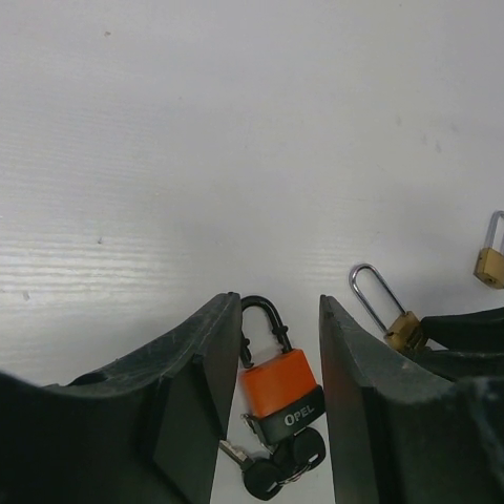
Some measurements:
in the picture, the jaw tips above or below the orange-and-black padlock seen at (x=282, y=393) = Above.
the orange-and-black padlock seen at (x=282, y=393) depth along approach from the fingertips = 7 mm.
